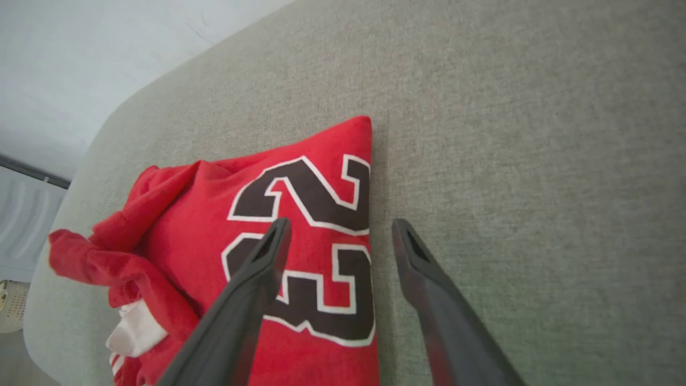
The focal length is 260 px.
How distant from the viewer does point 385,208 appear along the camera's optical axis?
5.65 inches

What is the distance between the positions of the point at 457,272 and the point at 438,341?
0.192 feet

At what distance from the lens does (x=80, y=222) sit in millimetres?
323

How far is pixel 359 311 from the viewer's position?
0.113 metres

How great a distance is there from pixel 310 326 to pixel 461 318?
0.227ft

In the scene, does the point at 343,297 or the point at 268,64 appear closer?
the point at 343,297

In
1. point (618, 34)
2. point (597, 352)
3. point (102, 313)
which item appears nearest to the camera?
point (597, 352)

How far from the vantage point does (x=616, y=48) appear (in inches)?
4.64

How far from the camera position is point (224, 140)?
23.7 centimetres

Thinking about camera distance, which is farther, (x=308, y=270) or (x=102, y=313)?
(x=102, y=313)

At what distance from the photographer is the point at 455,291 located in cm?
7.5

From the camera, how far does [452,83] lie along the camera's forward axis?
0.151 meters

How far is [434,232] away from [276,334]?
88 mm

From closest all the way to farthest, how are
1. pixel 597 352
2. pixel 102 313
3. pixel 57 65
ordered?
1. pixel 597 352
2. pixel 102 313
3. pixel 57 65

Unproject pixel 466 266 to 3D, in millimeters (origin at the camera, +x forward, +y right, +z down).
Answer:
(118, 56, 33)

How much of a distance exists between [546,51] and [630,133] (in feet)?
0.191

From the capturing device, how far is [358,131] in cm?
14.0

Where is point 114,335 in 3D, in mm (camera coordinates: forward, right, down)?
(177, -159, 100)

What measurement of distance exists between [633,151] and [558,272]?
0.191 ft

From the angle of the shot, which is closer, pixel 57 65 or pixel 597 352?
pixel 597 352

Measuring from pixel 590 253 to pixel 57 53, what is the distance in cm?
101.1

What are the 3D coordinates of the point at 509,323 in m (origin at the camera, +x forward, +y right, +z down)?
(0.106, 0.068, 0.053)

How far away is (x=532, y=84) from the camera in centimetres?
13.0
